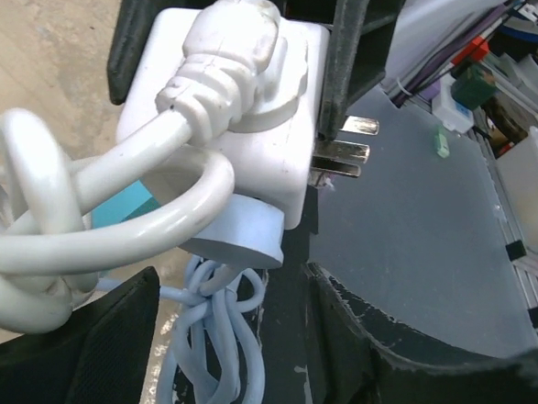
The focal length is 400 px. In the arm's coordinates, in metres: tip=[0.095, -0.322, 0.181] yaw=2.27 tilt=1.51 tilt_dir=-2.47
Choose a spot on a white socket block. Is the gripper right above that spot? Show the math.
White socket block: at (267, 152)
Where the gripper would land: (234, 269)
Gap right in the image: about -0.018 m (measured parallel to the ground, though from here the point appears right of the landing spot)
Gap up in the image: about 0.002 m
Image right, in the arm's axes = (cos(yaw), sin(yaw)) = (cos(2.27), sin(2.27)) = (-0.644, 0.765)
Image up, in the arm's axes = (-sin(yaw), cos(yaw)) = (-0.765, -0.644)
Move = gap right * image right + gap up * image up = -0.018 * (-0.644, 0.765) + 0.002 * (-0.765, -0.644) = (0.010, -0.015) m
New position = tip + move = (0.095, -0.322) + (0.010, -0.015) = (0.105, -0.337) m
Distance to move = sqrt(0.010^2 + (-0.015)^2) = 0.018 m
Lined up (within 0.02 m)? 0.018 < 0.02, so yes
